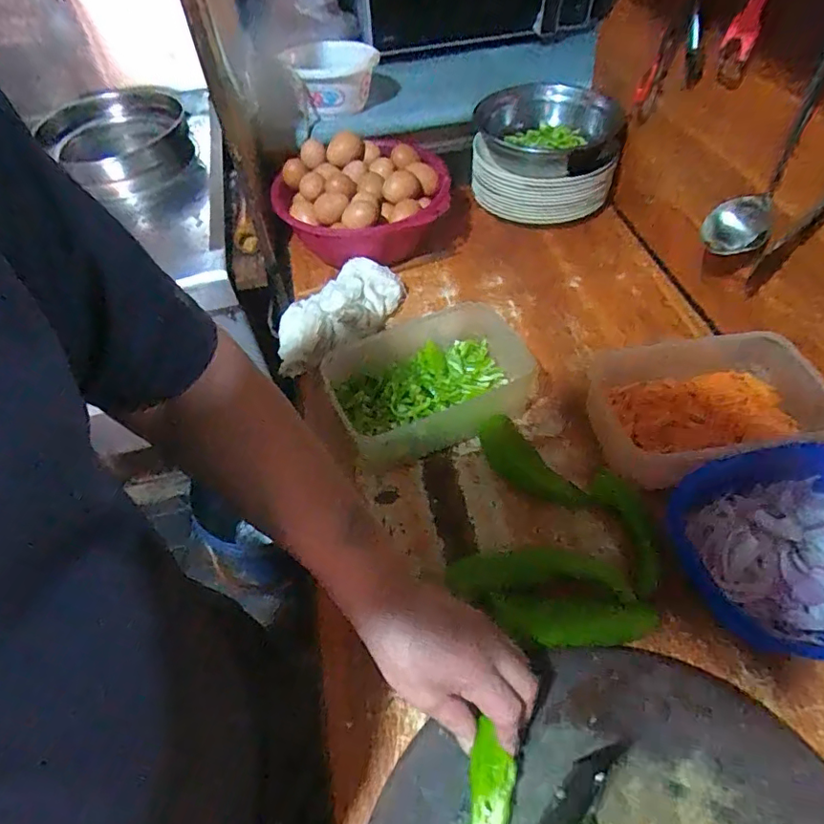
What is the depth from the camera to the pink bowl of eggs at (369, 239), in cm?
79.3
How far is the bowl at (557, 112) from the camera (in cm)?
79.3
